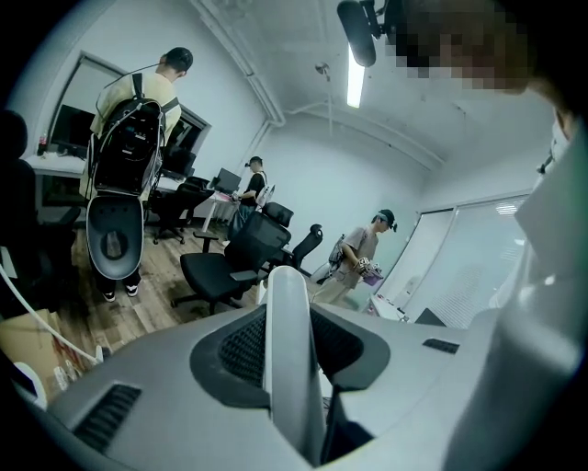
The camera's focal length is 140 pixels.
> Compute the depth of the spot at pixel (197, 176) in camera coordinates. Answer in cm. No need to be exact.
208 cm from the camera.
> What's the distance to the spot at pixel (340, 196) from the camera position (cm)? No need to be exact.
272 cm or so.
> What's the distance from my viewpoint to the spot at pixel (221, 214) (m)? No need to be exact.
Depth: 3.19 m.
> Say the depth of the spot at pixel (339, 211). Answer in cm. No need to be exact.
That's 274 cm.
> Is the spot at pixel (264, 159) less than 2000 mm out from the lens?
No
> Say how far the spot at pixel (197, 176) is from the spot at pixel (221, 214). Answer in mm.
The distance is about 1230 mm.
